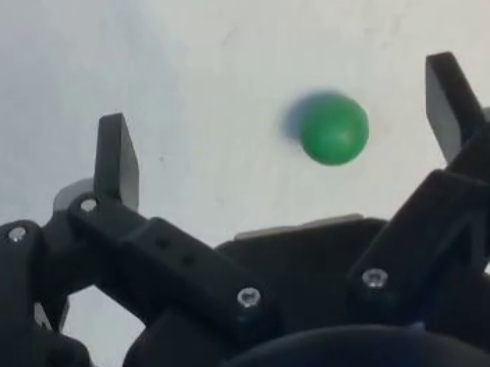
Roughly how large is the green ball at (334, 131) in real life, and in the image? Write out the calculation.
Physical size ≈ 4.2 cm
Opposite edges: (334, 95), (334, 164)
Size in the image = 164 - 95 = 69 px
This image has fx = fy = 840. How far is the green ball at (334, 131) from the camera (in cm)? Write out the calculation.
Depth = focal length · physical size / size in the image = 840 · 4.2 / 69 = 51.1 cm
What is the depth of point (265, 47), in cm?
50.4
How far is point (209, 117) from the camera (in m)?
0.54
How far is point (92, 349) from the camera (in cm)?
69.5
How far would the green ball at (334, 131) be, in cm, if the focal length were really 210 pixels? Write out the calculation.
Depth = focal length · physical size / size in the image = 210 · 4.2 / 69 = 12.8 cm
